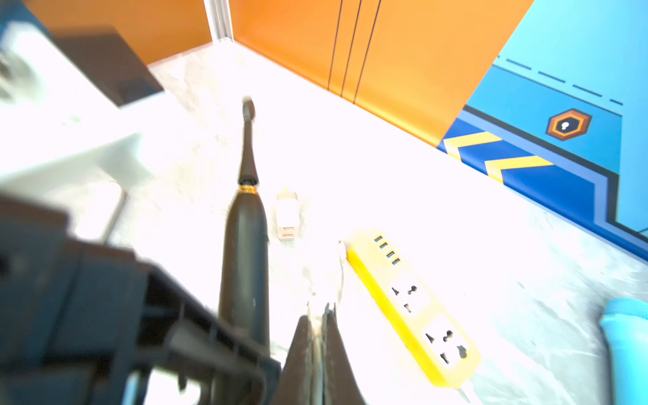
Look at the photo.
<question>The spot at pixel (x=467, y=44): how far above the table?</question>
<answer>152 mm</answer>
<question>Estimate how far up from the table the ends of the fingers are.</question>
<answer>170 mm</answer>
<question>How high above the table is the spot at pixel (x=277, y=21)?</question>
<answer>68 mm</answer>
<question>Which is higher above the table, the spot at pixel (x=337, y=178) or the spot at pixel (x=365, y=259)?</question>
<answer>the spot at pixel (x=365, y=259)</answer>
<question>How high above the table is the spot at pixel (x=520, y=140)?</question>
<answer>62 mm</answer>
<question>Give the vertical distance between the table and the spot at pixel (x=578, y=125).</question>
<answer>113 mm</answer>
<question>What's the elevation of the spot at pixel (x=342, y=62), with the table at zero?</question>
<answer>52 mm</answer>
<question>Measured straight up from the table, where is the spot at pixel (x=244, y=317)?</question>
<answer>161 mm</answer>
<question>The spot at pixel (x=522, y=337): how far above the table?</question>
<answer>0 mm</answer>
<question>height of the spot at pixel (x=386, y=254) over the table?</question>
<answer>30 mm</answer>
